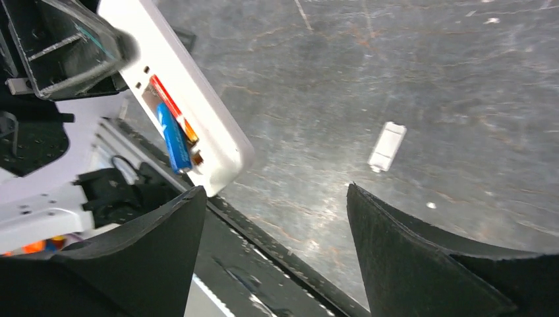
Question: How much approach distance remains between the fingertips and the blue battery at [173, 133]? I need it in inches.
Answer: 1.1 inches

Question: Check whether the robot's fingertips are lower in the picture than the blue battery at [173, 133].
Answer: yes

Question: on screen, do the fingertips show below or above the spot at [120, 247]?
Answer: above

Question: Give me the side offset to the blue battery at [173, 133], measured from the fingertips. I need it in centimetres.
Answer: left by 5.6 centimetres

